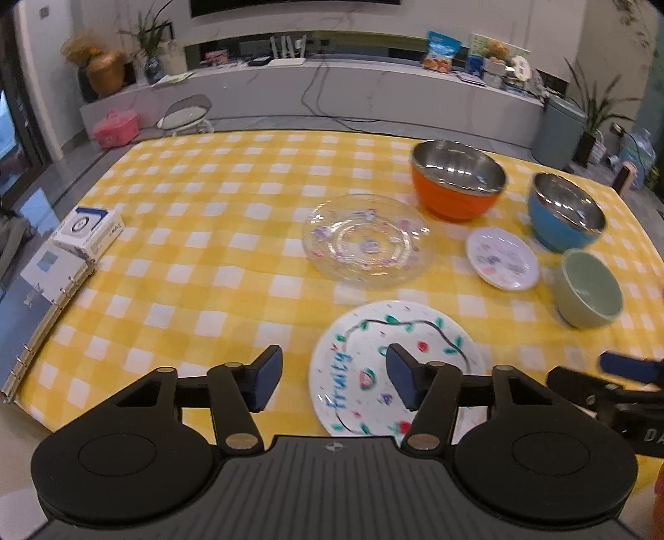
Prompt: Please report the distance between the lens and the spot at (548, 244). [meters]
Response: About 0.333 meters.

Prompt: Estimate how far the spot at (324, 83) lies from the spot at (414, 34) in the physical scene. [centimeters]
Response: The distance is about 61.3 centimeters.

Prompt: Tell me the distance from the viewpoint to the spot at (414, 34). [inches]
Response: Depth: 50.6 inches.

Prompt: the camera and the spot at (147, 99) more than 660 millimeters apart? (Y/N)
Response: Y

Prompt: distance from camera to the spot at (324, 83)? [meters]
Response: The camera is 1.381 meters from the spot at (324, 83).

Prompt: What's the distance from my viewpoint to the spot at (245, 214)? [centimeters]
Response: Around 36.6 centimeters.

